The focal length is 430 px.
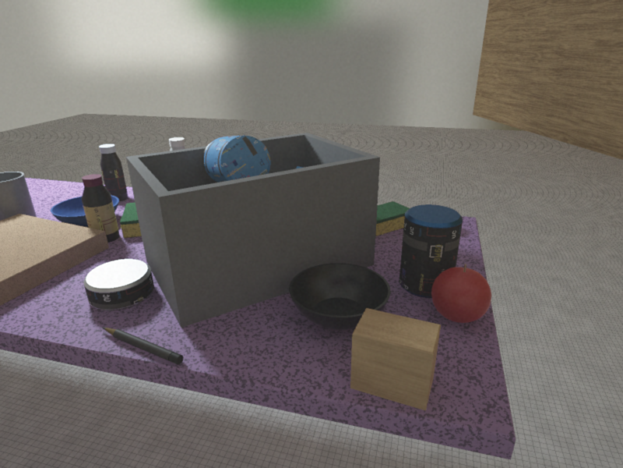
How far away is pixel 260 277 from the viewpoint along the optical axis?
561 millimetres

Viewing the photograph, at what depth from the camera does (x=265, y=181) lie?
20.27 inches

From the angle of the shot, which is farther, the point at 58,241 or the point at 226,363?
the point at 58,241

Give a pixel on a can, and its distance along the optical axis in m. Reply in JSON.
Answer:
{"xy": [428, 246], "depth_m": 0.544}

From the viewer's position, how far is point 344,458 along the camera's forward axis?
1.077 metres

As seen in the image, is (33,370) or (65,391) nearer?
(65,391)

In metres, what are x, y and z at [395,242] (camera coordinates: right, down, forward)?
(0.144, 0.014, 0.737)

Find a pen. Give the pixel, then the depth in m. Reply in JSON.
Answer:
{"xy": [146, 345], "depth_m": 0.482}

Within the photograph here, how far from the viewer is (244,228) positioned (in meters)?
0.522

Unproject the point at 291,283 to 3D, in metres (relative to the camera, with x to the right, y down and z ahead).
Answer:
(-0.025, 0.062, 0.539)

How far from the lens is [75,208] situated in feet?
2.794

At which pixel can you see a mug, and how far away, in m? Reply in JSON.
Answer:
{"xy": [15, 196], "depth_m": 0.787}

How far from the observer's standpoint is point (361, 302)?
22.07 inches

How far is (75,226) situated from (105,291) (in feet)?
0.821

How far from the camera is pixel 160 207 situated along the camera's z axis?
460 mm

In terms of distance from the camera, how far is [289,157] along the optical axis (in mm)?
734

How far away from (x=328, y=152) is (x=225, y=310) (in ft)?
0.972

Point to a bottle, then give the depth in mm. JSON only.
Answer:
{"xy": [99, 207], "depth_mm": 719}

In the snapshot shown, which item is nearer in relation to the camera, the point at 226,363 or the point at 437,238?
the point at 226,363

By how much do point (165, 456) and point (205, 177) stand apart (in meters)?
0.802

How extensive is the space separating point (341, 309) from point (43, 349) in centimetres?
36.4
